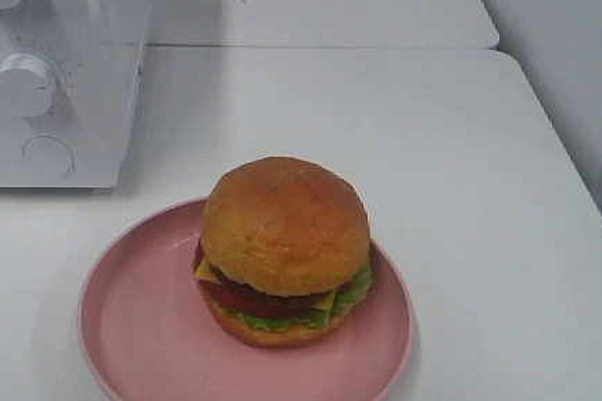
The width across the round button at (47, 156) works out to 4 centimetres.
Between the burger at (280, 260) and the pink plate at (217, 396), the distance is 9 centimetres.
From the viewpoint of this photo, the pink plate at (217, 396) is 42 centimetres away.
